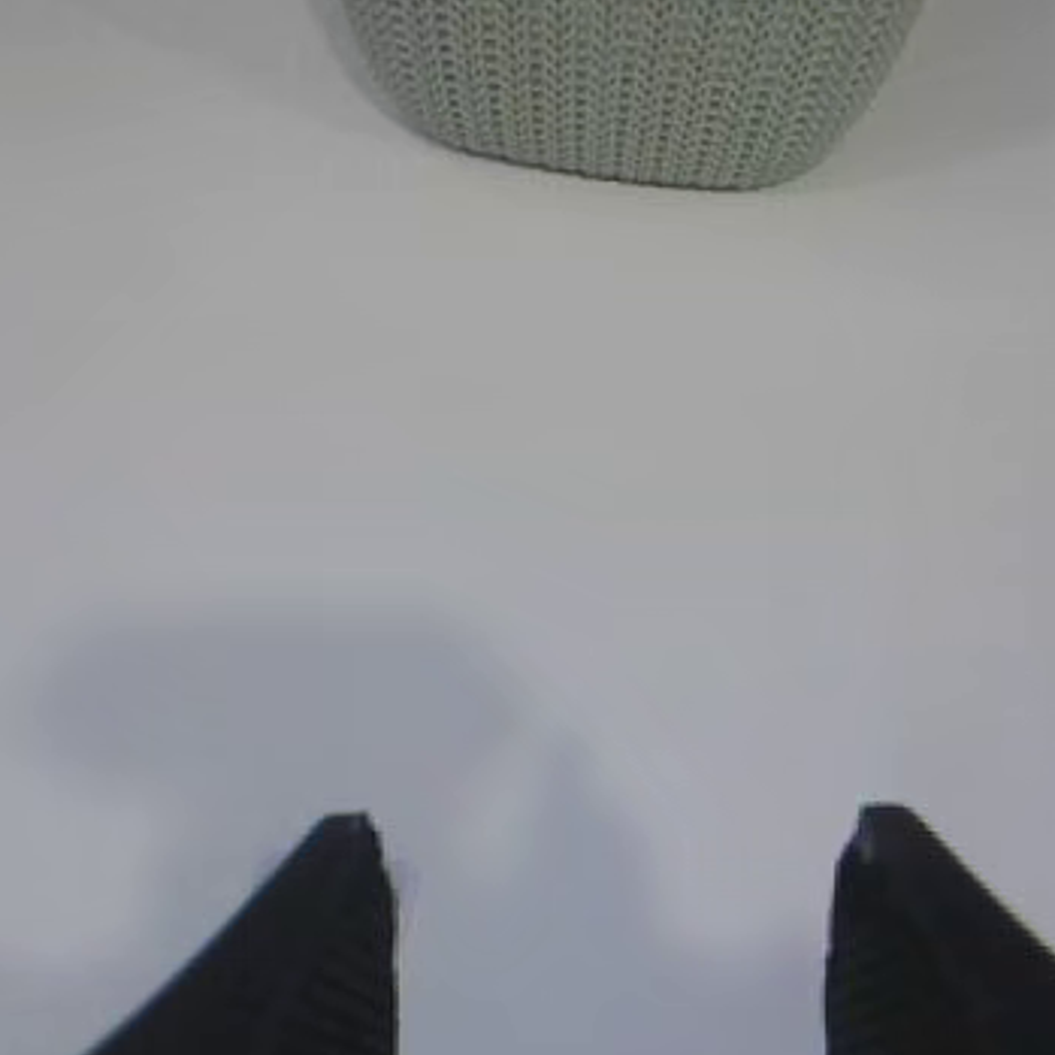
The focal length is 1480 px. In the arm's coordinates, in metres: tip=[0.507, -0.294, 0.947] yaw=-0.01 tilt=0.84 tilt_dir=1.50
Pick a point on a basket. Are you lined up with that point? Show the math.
Basket: at (717, 83)
Where the gripper would land if lowered straight down: (531, 1042)
Offset right in the image ≈ 0.040 m
Offset up in the image ≈ 0.206 m
Image right, in the arm's axes = (cos(yaw), sin(yaw)) = (cos(-0.01), sin(-0.01)) = (1.000, -0.010)
Image up, in the arm's axes = (-sin(yaw), cos(yaw)) = (0.010, 1.000)
Move = offset right × image right + offset up × image up = 0.040 × (1.000, -0.010) + 0.206 × (0.010, 1.000) = (0.042, 0.206) m
Goal = tip + move = (0.507, -0.294) + (0.042, 0.206) = (0.549, -0.088) m
Length of the move = √(0.042² + 0.206²) = 0.210 m
Lined up (within 0.02 m)? 0.210 ≥ 0.02, so no
